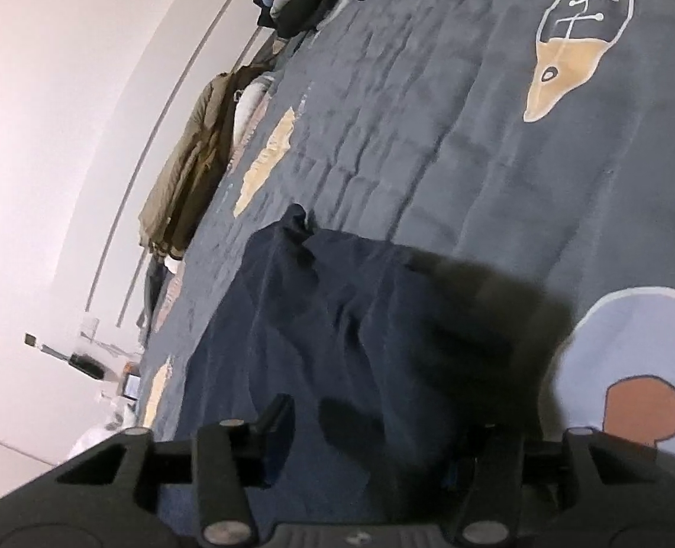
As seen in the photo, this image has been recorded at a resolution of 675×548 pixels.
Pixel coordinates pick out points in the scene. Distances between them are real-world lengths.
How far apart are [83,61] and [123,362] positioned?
139.4cm

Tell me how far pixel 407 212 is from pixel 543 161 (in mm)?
91

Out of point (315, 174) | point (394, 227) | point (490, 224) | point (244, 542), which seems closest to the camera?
point (244, 542)

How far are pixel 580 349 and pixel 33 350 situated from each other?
2.356 meters

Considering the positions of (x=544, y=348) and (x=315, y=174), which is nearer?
(x=544, y=348)

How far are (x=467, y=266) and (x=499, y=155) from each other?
5.1cm

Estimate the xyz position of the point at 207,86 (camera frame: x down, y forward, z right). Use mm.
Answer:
(-666, 1409, -459)

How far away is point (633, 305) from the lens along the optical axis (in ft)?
0.313

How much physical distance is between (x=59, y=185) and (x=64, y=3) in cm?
79.1

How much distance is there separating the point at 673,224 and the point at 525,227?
0.060m

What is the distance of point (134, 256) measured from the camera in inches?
66.99

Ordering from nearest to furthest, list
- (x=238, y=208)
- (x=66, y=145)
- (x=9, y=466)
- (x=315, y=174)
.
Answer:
(x=315, y=174) → (x=238, y=208) → (x=66, y=145) → (x=9, y=466)

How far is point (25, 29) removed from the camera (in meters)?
1.287

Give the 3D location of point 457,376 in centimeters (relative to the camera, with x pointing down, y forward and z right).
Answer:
(2.8, 11.7, 3.3)

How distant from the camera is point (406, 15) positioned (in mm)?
368

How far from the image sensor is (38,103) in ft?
4.652

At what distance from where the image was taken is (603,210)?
0.379 ft

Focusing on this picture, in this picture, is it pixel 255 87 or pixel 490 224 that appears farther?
pixel 255 87

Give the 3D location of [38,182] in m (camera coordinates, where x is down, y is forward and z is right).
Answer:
(-0.404, 1.531, -1.271)

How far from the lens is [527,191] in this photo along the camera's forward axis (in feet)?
0.496

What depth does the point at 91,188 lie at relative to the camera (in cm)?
156.8

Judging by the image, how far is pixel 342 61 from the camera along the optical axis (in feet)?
1.802

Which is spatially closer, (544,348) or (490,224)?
(544,348)
